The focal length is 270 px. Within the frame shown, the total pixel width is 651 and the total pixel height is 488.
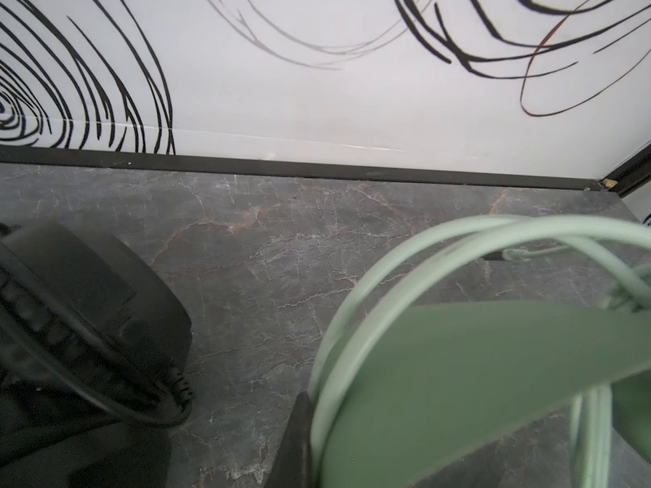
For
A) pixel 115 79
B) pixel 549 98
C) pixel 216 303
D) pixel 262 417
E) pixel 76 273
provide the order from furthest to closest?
pixel 549 98, pixel 115 79, pixel 216 303, pixel 262 417, pixel 76 273

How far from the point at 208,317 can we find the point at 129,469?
0.10 metres

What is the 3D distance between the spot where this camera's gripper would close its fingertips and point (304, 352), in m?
0.11

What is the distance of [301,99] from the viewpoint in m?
0.27

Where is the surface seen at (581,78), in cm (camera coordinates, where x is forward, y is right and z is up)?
(29.2, 26.5, 16.1)

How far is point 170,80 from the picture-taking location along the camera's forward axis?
0.790ft

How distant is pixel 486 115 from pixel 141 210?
0.36m

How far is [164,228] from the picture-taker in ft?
0.73

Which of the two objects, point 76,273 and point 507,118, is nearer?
point 76,273

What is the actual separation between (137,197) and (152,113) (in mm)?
84

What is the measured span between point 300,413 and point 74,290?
9.4cm

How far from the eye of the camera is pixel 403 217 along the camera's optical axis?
28.4cm

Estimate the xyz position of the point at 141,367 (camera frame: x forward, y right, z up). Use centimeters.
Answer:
(10.6, -7.3, -4.6)

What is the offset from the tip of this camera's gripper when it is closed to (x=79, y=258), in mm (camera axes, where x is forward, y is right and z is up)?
(12, -94, 47)

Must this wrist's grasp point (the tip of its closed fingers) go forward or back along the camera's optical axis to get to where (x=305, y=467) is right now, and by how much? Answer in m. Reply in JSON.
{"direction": "back", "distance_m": 0.030}

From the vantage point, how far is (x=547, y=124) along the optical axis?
0.33 metres

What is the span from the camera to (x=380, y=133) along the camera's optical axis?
311 mm

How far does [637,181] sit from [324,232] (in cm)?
48.2

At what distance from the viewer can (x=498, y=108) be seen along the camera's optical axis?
0.31m

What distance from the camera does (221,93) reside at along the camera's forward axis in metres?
0.26

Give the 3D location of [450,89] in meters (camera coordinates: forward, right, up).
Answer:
(0.282, 0.127, 0.146)

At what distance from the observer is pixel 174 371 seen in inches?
4.61

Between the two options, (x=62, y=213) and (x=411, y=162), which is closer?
(x=62, y=213)

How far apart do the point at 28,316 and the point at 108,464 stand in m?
0.06

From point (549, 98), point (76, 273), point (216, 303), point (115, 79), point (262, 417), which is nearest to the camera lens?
point (76, 273)

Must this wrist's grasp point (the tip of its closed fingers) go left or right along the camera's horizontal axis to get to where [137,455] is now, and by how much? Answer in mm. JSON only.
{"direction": "left", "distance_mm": 67}

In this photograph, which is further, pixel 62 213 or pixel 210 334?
pixel 62 213
